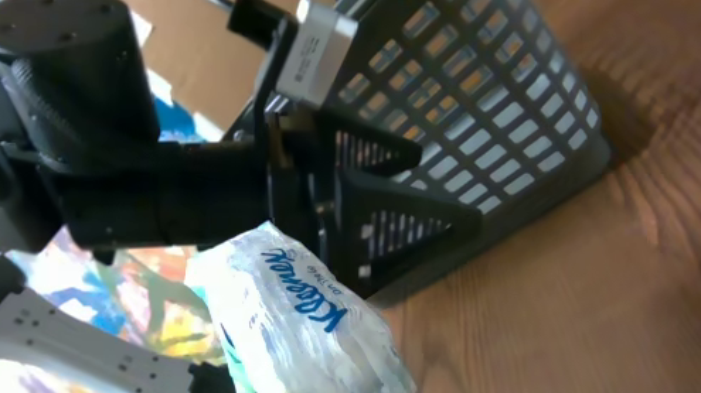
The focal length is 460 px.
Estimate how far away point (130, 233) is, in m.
0.242
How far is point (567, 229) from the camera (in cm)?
43.0
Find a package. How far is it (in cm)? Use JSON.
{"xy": [308, 337], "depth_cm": 8.0}
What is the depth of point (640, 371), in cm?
30.4
